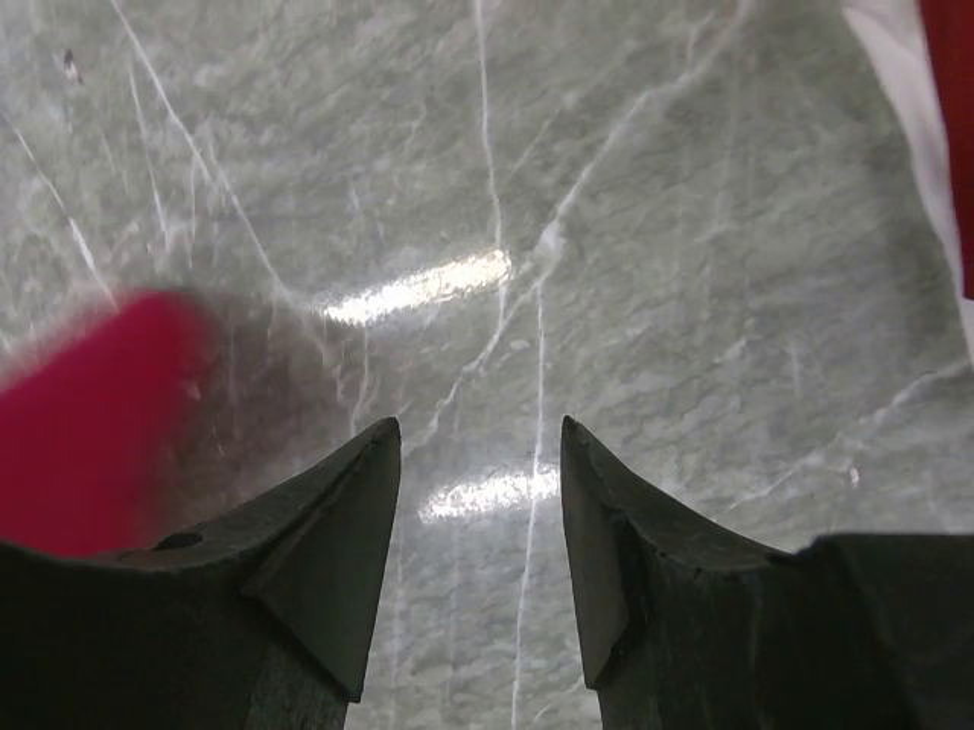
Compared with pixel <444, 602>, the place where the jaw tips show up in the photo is higher.
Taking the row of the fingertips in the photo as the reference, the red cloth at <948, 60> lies above it.
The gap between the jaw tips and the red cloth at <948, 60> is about 221 mm.
